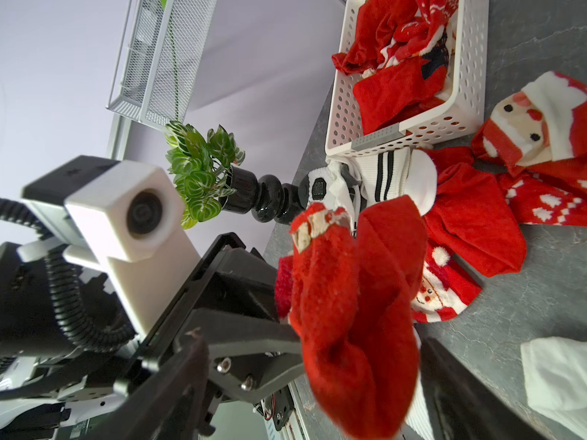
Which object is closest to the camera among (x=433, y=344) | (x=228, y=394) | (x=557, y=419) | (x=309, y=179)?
(x=433, y=344)

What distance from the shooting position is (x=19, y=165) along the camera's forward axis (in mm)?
498

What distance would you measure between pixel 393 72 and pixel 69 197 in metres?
0.361

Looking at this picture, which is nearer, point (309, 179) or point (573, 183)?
point (573, 183)

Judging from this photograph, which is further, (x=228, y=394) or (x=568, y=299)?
(x=568, y=299)

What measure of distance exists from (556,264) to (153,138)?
0.663 metres

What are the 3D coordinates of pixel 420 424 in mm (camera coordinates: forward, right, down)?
(273, 144, 214)

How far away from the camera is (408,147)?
32.4 centimetres

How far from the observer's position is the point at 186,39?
0.393m

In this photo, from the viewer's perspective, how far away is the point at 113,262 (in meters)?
0.104

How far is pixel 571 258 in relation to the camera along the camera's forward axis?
19.3 cm

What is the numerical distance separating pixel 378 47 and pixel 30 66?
1.929ft

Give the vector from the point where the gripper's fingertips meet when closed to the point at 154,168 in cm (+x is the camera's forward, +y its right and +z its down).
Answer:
(1.2, -6.6, -6.9)

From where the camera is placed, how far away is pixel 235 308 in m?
0.165

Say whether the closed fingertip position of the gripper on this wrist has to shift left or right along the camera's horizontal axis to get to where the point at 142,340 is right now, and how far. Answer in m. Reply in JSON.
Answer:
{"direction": "left", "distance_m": 0.080}

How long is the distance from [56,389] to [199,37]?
1.421ft

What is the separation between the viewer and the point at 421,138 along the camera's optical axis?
30.0 cm

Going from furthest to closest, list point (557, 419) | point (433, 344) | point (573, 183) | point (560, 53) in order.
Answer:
point (560, 53) → point (573, 183) → point (557, 419) → point (433, 344)

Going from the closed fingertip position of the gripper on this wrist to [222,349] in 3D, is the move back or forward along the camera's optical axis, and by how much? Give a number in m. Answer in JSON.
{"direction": "forward", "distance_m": 0.024}

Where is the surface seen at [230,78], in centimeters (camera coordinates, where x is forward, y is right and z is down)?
(56.5, -14.0, -30.0)

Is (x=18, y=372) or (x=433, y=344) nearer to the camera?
(x=433, y=344)

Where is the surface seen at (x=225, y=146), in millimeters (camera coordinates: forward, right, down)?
(444, -118, -123)

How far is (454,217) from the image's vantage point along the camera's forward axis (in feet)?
0.819

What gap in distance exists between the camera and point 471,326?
9.73 inches

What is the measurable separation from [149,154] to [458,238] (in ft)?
1.950

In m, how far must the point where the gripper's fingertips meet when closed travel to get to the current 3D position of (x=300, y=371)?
0.038

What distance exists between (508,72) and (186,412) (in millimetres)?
392
